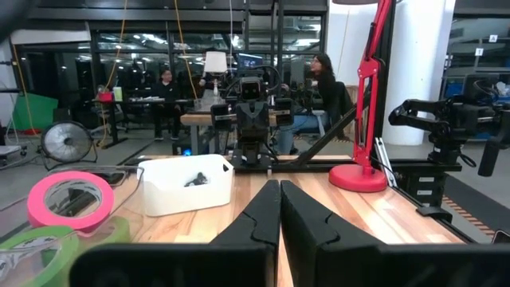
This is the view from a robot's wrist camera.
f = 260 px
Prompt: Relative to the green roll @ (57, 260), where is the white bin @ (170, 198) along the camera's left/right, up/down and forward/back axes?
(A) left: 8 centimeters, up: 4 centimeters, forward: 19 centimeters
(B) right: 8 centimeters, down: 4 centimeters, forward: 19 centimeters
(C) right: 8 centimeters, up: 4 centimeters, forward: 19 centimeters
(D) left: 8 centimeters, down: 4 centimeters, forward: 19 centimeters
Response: C

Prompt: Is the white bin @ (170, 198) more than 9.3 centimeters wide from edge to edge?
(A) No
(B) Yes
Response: B

